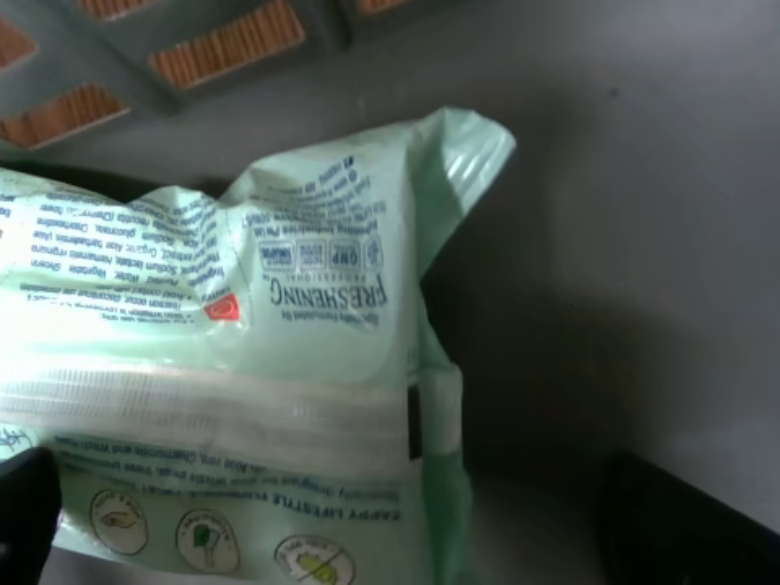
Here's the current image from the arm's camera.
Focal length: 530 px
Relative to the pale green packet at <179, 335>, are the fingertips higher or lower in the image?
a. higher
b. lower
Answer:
b
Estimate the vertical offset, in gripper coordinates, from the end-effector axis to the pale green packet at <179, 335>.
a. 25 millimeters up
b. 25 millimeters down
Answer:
a
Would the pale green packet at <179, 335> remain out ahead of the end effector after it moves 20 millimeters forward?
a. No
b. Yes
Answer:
a
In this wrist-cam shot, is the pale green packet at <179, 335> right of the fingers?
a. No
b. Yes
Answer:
a
